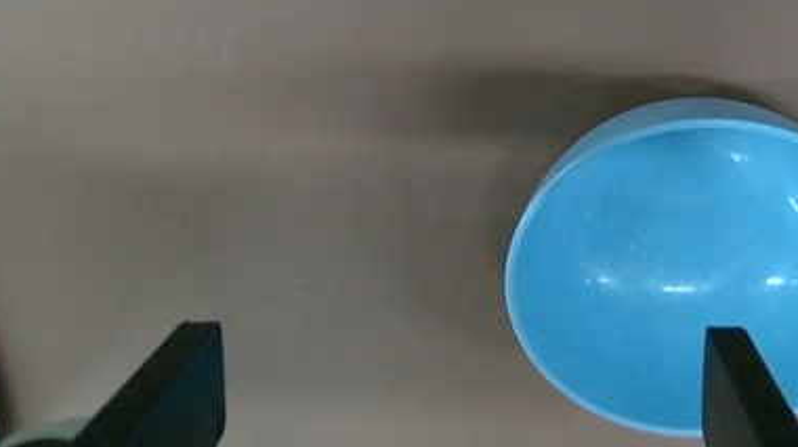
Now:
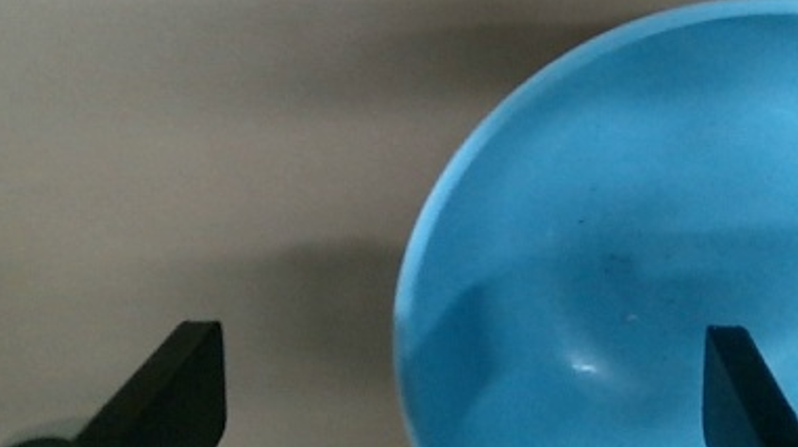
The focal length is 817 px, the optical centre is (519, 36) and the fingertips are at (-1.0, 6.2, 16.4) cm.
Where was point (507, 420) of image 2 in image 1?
[555, 304]
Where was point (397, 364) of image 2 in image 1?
[507, 274]
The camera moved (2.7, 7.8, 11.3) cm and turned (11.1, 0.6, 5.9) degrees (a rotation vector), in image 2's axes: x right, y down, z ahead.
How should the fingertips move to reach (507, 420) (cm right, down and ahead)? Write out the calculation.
Same point in image 1: (555, 304)
Lens distortion: small
Corrected for the turn = (555, 304) rotated by (-11.1, -0.6, -5.9) degrees = (588, 488)
Parallax in x = 588 - 507 = 81 px
Pixels from centre = 588 - 519 = 69 px
Depth = (focal length * move right - pixels from centre * move ahead) / parallax = (817 * 2.7 - 69 * 11.3) / 81 = (2205.9 - 779.7) / 81 = 1426.2 / 81 = 17.6 cm
Right of the camera = (x - centre x) * depth / focal length = (507 - 519) * 17.6 / 817 = -0.3 cm
Down from the camera = (y - centre y) * depth / focal length = (420 - 36) * 17.6 / 817 = 8.3 cm
Offset = (right, down, depth) - fingertips = (-0.3, 8.3, 17.6) - (-1.0, 6.2, 16.4) = (0.7, 2.1, 1.2) cm
If I closed now, would that point be between the fingertips? no
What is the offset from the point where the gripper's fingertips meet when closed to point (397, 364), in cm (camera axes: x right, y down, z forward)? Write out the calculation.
Same point in image 1: (507, 274)
Lens distortion: small
Corrected for the turn = (507, 274) rotated by (-11.1, -0.6, -5.9) degrees = (532, 459)
Parallax in x = 532 - 397 = 135 px
Pixels from centre = 532 - 519 = 13 px
Depth = (focal length * move right - pixels from centre * move ahead) / parallax = (817 * 2.7 - 13 * 11.3) / 135 = (2205.9 - 146.9) / 135 = 2059 / 135 = 15.3 cm
Right of the camera = (x - centre x) * depth / focal length = (397 - 519) * 15.3 / 817 = -2.3 cm
Down from the camera = (y - centre y) * depth / focal length = (364 - 36) * 15.3 / 817 = 6.1 cm
Offset = (right, down, depth) - fingertips = (-2.3, 6.1, 15.3) - (-1.0, 6.2, 16.4) = (-1.3, -0.1, -1.1) cm
If I closed now, would that point be between the fingertips? yes
